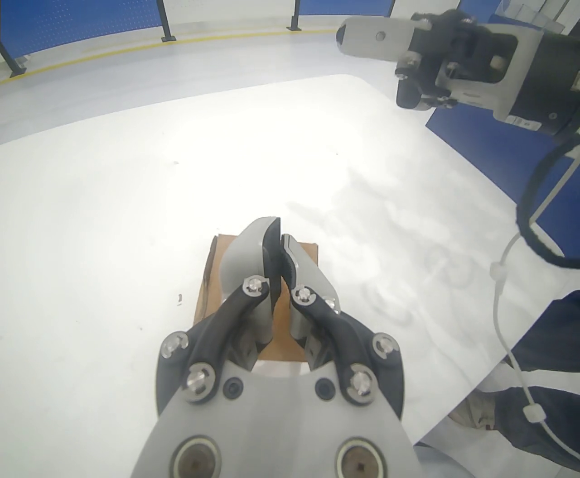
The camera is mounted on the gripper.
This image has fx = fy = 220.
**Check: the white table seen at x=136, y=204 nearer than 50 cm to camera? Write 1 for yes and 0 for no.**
1

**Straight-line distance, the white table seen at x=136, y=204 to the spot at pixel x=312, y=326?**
About 29.2 cm

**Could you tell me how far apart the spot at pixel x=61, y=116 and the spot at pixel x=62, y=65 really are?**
About 101.8 cm

